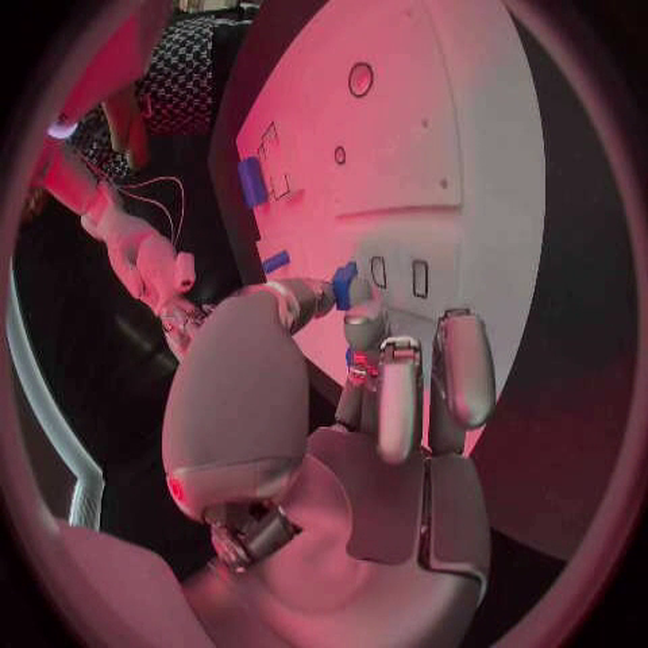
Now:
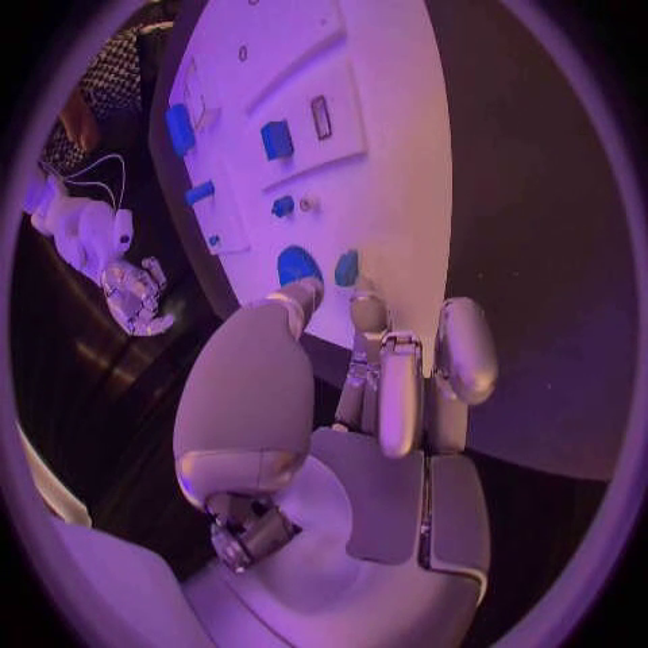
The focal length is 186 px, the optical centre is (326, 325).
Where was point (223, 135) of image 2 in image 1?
[304, 217]
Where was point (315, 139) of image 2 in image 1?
[410, 290]
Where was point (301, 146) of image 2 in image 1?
[395, 287]
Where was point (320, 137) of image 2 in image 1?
[416, 291]
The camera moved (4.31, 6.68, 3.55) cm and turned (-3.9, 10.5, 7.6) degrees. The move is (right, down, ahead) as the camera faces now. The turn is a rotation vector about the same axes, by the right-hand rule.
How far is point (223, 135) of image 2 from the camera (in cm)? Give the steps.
Same point in image 1: (304, 217)
Lens distortion: too large to triangulate
Depth ~ 14.9 cm
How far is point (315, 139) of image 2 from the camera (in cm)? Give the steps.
Same point in image 1: (410, 290)
Lens distortion: small
With the camera's turn undone = (410, 290) rotated by (3.9, -10.5, -7.6) degrees = (367, 271)
Shift in y = 271 - 139 = 132 px
Pixels from centre = 271 - 325 = -54 px
Depth = (focal length * move down - pixels from centre * move ahead) / shift = (186 * 6.68 - (-54) * 3.55) / 132 = (1242.48 - (-191.7)) / 132 = 1434.18 / 132 = 10.9 cm
